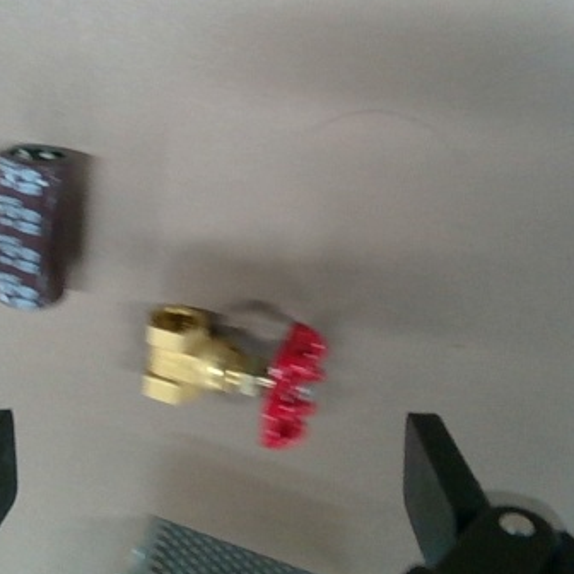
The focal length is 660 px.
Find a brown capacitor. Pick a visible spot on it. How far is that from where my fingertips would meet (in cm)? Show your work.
Where the fingertips would meet: at (209, 448), depth: about 16.4 cm
Brown capacitor: at (31, 173), depth: about 24.8 cm
Forward = object depth - fingertip depth = 24.8 - 16.4 = 8.4 cm
Right of the fingertips: about -7.2 cm
Down from the fingertips: about -7.2 cm
Distance = sqrt(forward^2 + right^2 + down^2) = sqrt(8.4^2 + (-7.2)^2 + (-7.2)^2) = 13.2 cm
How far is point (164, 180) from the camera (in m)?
0.274
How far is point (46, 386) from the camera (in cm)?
30.6
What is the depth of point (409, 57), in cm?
25.4
